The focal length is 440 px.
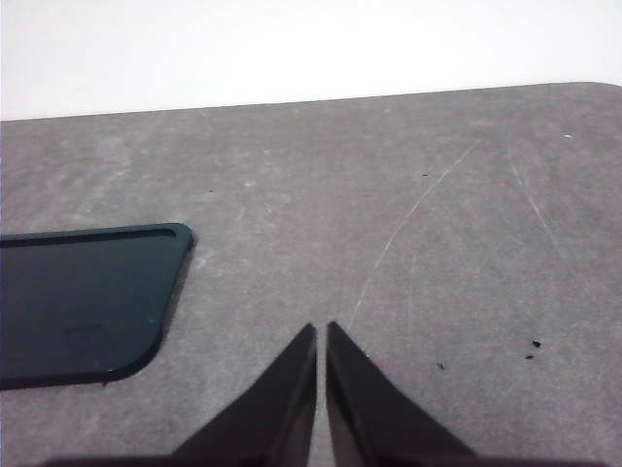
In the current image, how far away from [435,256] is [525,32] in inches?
19.19

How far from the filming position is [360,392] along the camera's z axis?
3.29 inches

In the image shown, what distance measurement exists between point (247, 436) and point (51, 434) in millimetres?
216

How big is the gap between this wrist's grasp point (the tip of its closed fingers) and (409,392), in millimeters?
139

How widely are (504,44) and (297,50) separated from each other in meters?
0.308

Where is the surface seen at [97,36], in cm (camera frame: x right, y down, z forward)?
(-31.1, -27.5, 61.8)

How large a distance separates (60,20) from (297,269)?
1.772 feet

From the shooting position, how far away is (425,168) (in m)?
0.471

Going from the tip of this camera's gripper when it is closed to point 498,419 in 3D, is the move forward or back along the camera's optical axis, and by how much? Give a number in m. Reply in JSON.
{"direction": "forward", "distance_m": 0.101}

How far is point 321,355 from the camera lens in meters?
0.264

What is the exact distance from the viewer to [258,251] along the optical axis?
35.8cm

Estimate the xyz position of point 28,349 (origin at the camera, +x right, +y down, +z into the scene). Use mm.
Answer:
(-181, 73, 275)

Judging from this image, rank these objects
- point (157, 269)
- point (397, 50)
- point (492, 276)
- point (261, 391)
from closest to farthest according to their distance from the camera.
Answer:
point (261, 391), point (492, 276), point (157, 269), point (397, 50)

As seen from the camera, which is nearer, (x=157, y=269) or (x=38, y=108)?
(x=157, y=269)

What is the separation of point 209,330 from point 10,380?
0.114 metres

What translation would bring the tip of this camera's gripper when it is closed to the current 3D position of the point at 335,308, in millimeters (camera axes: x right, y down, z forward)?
(11, 22, 174)

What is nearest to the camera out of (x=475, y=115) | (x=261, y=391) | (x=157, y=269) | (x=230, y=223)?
(x=261, y=391)

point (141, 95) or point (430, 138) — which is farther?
point (141, 95)

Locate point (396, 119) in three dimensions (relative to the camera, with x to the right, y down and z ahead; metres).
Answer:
(0.106, -0.155, 0.602)

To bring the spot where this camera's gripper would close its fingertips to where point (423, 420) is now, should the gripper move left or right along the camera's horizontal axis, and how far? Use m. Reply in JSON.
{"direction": "right", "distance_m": 0.017}

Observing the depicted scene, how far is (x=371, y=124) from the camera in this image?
0.591 metres

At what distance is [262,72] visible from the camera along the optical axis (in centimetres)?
65.7

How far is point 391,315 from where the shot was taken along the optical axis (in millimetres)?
290

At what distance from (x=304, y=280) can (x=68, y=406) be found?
16.3 cm

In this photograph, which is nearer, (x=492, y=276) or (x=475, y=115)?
(x=492, y=276)

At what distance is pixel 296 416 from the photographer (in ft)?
0.280

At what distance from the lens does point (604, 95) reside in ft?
2.117
